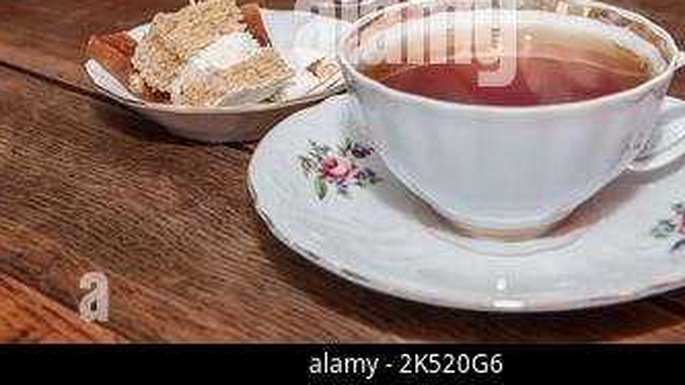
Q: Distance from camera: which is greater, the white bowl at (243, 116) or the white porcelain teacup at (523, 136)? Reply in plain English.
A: The white bowl.
